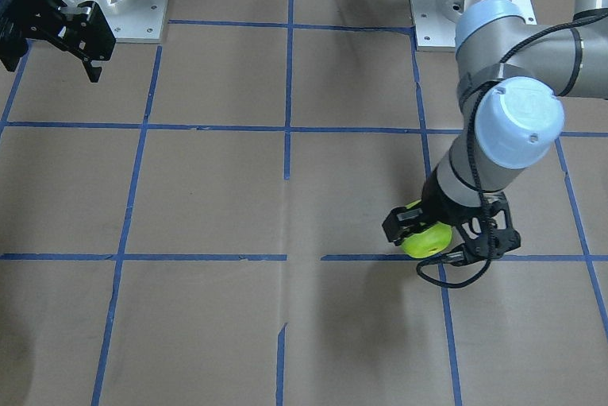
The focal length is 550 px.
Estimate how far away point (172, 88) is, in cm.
100.4
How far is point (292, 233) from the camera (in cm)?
87.6
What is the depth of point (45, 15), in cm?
53.1
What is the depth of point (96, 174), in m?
0.909
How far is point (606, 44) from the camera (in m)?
0.571
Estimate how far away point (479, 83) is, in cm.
54.9
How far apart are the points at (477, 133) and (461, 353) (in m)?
0.401
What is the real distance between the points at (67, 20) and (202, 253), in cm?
41.7
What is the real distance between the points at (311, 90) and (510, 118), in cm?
56.2
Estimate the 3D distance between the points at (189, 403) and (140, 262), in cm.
22.1
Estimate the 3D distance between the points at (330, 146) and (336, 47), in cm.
23.4
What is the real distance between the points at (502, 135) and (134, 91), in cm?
71.7
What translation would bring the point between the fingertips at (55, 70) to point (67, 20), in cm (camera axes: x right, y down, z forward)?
5.2, -3.3, -8.2
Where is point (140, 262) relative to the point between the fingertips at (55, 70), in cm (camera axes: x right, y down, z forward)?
2.1, 25.0, 21.7
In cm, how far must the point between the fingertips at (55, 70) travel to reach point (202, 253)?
34.9
